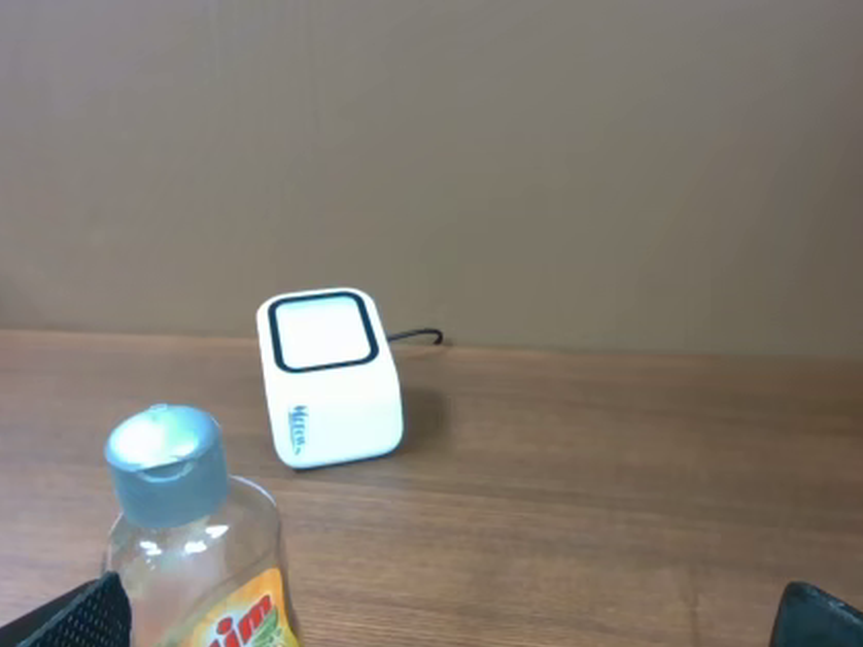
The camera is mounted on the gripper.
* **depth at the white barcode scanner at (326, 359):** 464 millimeters
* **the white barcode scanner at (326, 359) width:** 87 millimeters
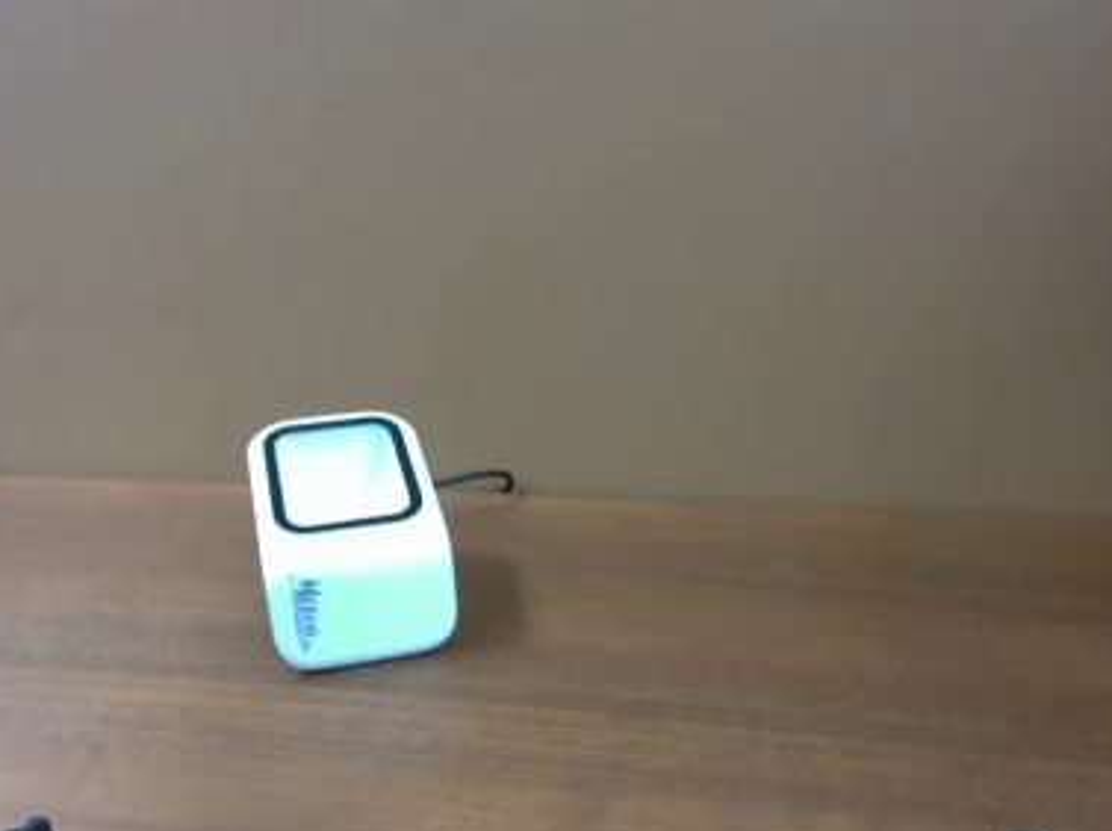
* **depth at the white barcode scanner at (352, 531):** 454 millimeters
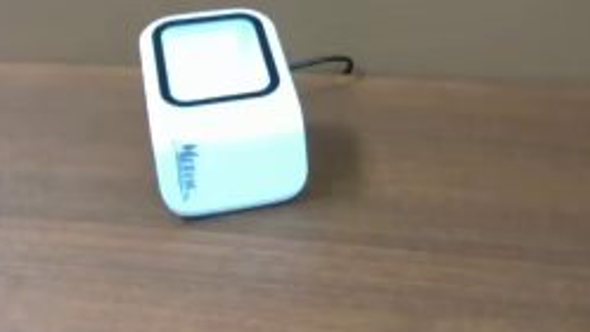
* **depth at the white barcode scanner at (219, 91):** 464 millimeters
